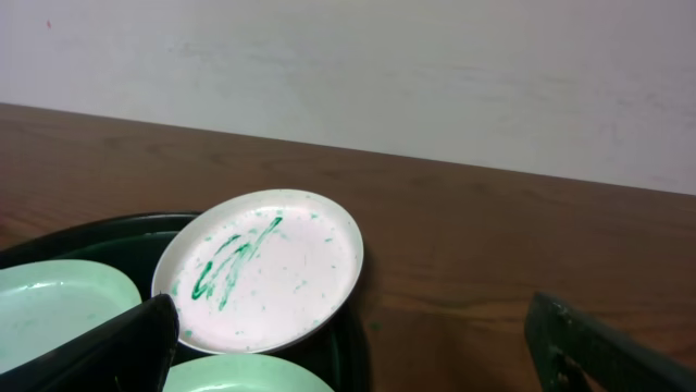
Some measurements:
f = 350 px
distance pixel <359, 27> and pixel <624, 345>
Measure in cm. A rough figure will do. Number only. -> 54
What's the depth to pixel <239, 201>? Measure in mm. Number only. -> 377
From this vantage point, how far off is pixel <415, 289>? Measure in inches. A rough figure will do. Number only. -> 13
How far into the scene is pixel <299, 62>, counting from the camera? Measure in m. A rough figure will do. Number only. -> 0.57
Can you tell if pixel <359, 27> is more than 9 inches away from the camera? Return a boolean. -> true
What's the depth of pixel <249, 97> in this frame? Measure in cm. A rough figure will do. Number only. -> 62
